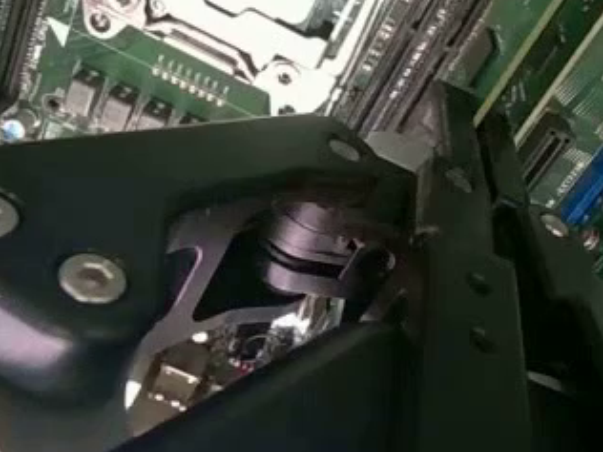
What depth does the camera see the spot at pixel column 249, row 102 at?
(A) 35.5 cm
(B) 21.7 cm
(B)
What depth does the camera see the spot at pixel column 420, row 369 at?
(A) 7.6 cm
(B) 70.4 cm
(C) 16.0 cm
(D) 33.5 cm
(A)
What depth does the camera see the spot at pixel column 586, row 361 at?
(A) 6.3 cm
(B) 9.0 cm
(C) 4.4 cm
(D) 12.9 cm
(B)
